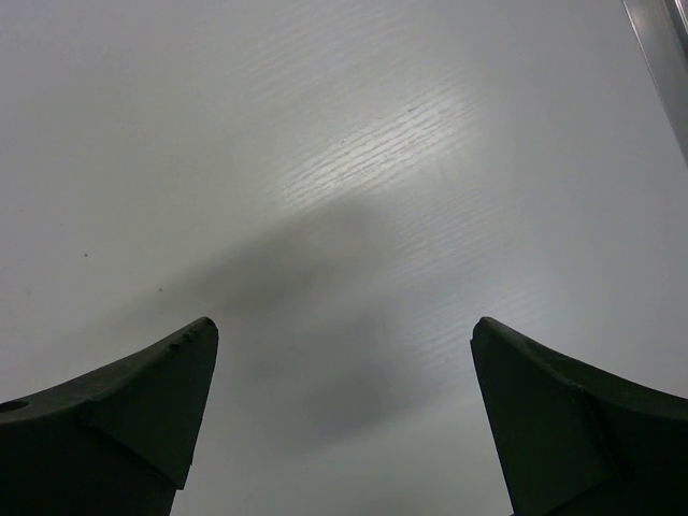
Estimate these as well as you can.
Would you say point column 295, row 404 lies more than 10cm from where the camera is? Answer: yep
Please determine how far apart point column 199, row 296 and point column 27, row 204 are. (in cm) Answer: 11.2
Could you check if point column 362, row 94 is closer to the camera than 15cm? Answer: nope
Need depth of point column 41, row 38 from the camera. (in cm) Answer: 23.2
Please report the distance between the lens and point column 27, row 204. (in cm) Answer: 24.3
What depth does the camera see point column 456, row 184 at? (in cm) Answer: 24.6
